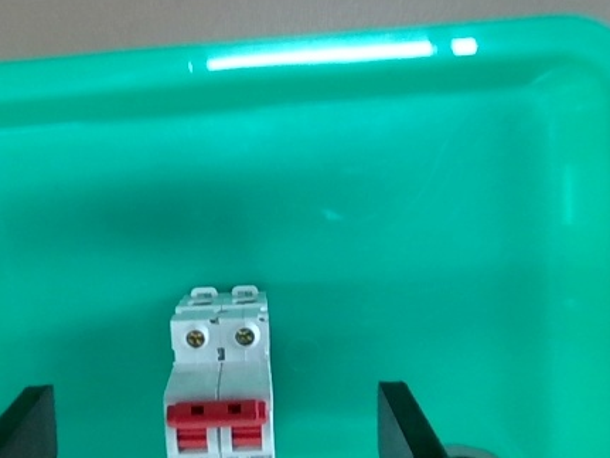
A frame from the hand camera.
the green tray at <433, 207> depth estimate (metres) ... 0.240
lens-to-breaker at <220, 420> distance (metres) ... 0.181
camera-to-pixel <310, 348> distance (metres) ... 0.247
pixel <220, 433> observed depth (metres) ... 0.186
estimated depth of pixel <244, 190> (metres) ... 0.232
